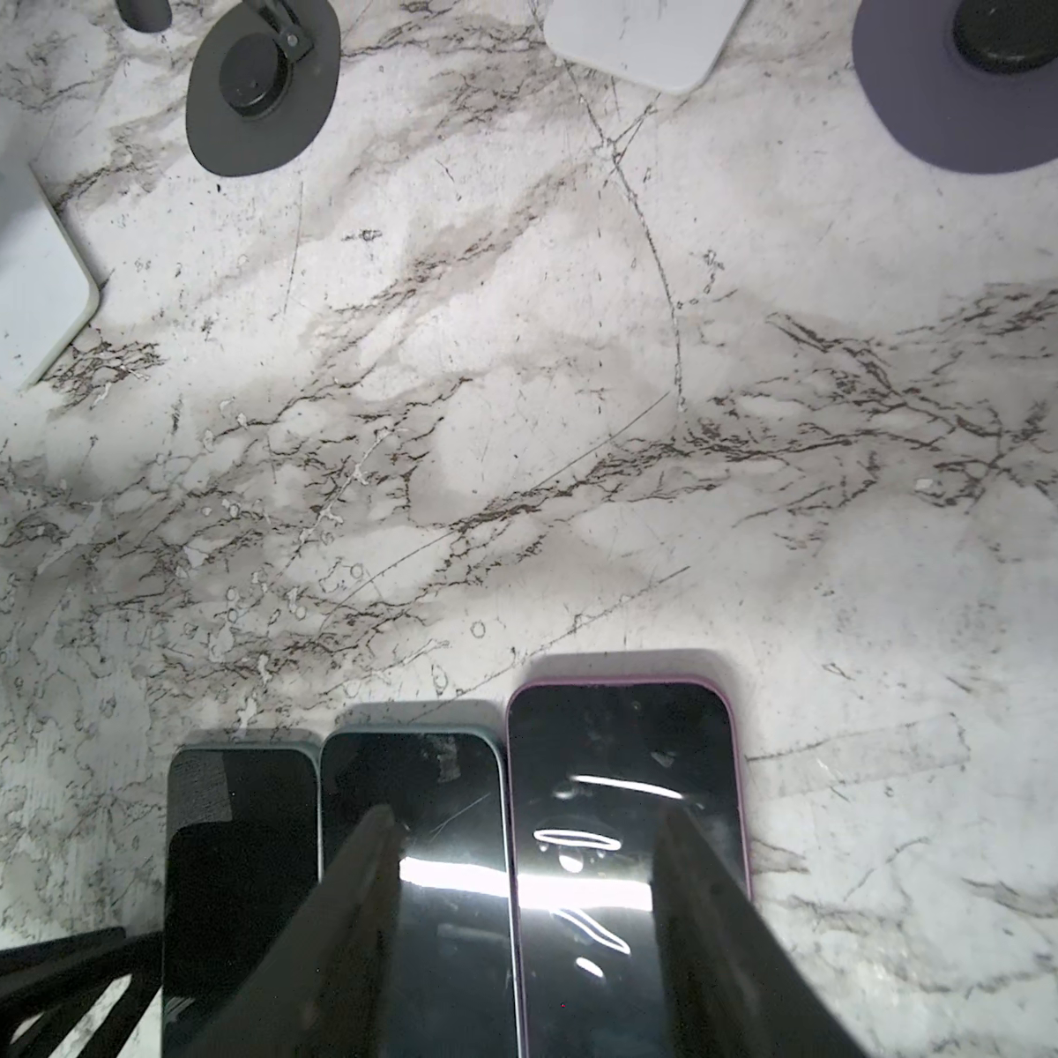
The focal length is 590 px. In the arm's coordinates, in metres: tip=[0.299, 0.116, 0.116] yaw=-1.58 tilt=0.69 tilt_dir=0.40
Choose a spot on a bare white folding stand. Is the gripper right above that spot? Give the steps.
Bare white folding stand: pixel (654, 41)
Where the gripper would land: (608, 730)
Offset right in the picture ≈ 0.022 m
Offset up in the picture ≈ 0.215 m
Picture right, in the arm's axes = (cos(yaw), sin(yaw)) = (cos(-1.58), sin(-1.58)) = (-0.009, -1.000)
Picture up, in the arm's axes = (-sin(yaw), cos(yaw)) = (1.000, -0.009)
Move = offset right × picture right + offset up × picture up = 0.022 × (-0.009, -1.000) + 0.215 × (1.000, -0.009) = (0.215, -0.024) m
Target = tip + move = (0.299, 0.116) + (0.215, -0.024) = (0.514, 0.092) m
Distance to move = √(0.215² + (-0.024)²) = 0.216 m
Lined up (within 0.02 m)? 0.216 ≥ 0.02, so no
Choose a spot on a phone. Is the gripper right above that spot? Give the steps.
Phone: pixel (619, 751)
Where the gripper would land: (608, 730)
Offset right in the picture ≈ 0.003 m
Offset up in the picture ≈ -0.006 m
Picture right, in the arm's axes = (cos(yaw), sin(yaw)) = (cos(-1.58), sin(-1.58)) = (-0.009, -1.000)
Picture up, in the arm's axes = (-sin(yaw), cos(yaw)) = (1.000, -0.009)
Move = offset right × picture right + offset up × picture up = 0.003 × (-0.009, -1.000) + (-0.006) × (1.000, -0.009) = (-0.006, -0.003) m
Target = tip + move = (0.299, 0.116) + (-0.006, -0.003) = (0.293, 0.113) m
Distance to move = √((-0.006)² + (-0.003)²) = 0.007 m
Lined up (within 0.02 m)? 0.007 < 0.02, so yes
